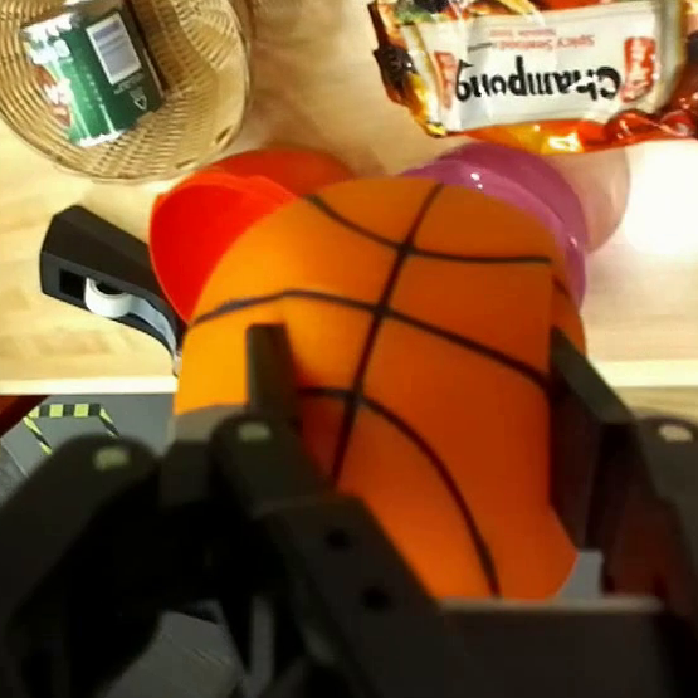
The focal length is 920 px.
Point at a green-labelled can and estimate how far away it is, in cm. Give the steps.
Position in the image: (83, 43)
Edge pixels: (66, 1), (122, 135)
Span in the image = √((122 - 66)² + (135 - 1)²) = 145 px
Physical span ≈ 8.0 cm
Distance from the camera = focal length × physical span / span in the image = 920 × 8.0 / 145 = 50.8 cm
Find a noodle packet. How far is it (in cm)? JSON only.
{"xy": [591, 55], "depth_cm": 39.1}
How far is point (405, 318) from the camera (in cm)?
15.4
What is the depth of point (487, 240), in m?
0.17
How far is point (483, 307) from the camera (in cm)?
15.8
